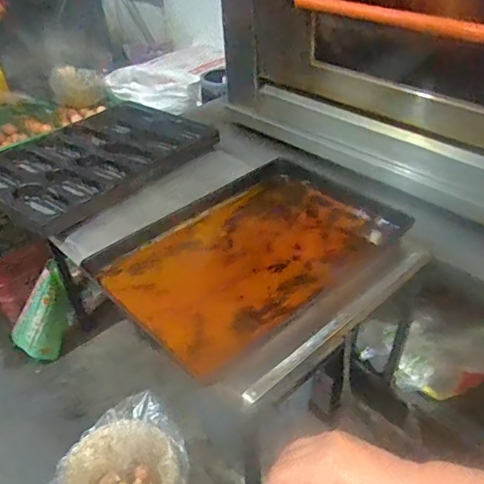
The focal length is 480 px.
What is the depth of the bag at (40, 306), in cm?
167.9
